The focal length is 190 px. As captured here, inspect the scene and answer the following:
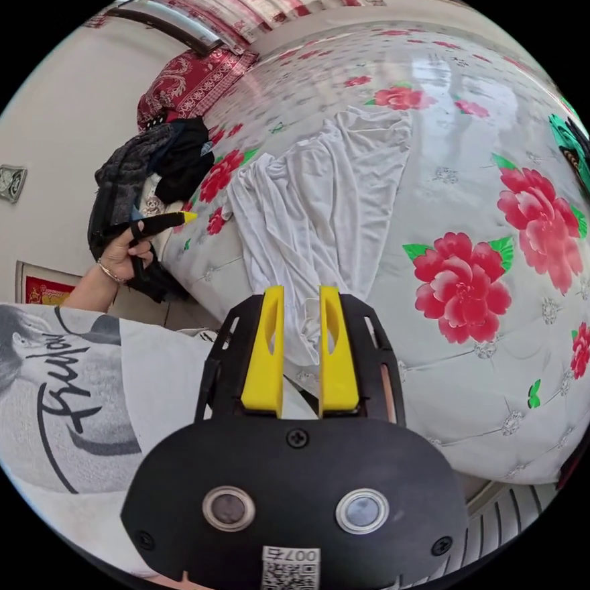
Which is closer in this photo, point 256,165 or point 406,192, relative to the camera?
point 406,192

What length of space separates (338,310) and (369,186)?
0.248 meters

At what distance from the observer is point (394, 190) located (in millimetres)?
229

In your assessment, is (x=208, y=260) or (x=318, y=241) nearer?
(x=318, y=241)

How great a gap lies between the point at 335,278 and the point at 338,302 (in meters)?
0.156

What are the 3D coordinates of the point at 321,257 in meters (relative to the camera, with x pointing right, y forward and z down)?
(0.038, 0.266, -0.054)

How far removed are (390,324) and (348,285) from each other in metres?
0.073

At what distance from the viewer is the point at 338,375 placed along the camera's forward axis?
6.7 centimetres

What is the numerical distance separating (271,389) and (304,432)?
0.021 metres

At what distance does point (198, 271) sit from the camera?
418 millimetres

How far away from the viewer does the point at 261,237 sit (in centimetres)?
32.7

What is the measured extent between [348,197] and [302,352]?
0.236 meters

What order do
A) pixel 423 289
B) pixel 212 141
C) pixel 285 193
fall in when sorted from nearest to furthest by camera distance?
pixel 423 289
pixel 285 193
pixel 212 141

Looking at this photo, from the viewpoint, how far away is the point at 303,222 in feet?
0.949

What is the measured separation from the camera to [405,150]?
0.740 feet

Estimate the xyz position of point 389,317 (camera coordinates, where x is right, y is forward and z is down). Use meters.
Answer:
(0.113, 0.210, 0.027)

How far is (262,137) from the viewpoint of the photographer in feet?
1.386

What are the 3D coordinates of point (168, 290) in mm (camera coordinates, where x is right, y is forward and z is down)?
(-612, 795, -21)

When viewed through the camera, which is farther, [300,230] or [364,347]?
[300,230]

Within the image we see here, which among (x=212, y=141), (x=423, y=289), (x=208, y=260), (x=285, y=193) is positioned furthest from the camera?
(x=212, y=141)

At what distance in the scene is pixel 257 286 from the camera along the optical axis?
0.312 m

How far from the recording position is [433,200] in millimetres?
201

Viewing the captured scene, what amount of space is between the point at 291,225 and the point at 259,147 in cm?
31.7
